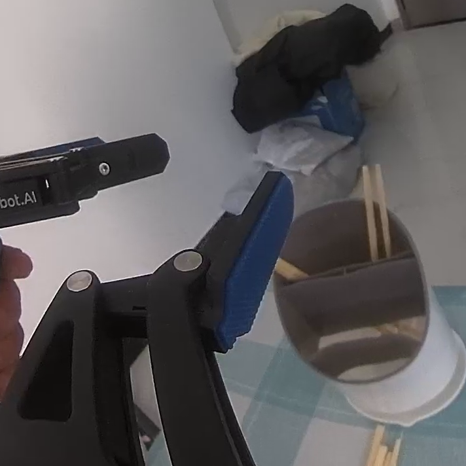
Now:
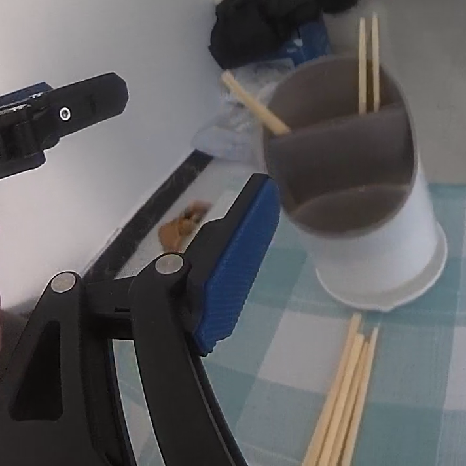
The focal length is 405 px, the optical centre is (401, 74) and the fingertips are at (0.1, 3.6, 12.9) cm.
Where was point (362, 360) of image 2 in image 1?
out of view
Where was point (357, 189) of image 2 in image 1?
[373, 329]
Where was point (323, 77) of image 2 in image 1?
[333, 220]
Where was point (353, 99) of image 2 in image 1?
[364, 244]
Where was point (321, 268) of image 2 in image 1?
[343, 388]
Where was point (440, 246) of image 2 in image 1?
[460, 361]
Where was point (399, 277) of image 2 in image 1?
[419, 398]
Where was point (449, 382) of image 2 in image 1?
out of view
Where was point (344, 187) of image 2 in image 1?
[360, 327]
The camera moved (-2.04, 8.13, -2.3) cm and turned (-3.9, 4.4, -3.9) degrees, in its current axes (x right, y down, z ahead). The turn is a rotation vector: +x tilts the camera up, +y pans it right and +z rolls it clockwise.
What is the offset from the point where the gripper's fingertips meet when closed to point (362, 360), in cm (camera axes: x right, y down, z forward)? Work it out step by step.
In image 1: out of view, so can't triangulate
Depth by eye ≈ 24.2 cm
Right of the camera ≈ -2.9 cm
Down from the camera ≈ 21.0 cm
From the fingertips = (right, down, depth) - fingertips = (-2.9, 21.0, 24.2) - (0.1, 3.6, 12.9) = (-3.0, 17.4, 11.3) cm
Between the fingers? no
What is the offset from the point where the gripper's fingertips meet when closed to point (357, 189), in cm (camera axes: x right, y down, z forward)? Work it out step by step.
In image 1: (373, 329)
Lens distortion: too large to triangulate
Depth by eye ≈ 26.1 cm
Right of the camera ≈ -3.0 cm
Down from the camera ≈ 7.7 cm
From the fingertips = (right, down, depth) - fingertips = (-3.0, 7.7, 26.1) - (0.1, 3.6, 12.9) = (-3.1, 4.1, 13.2) cm
Between the fingers? no
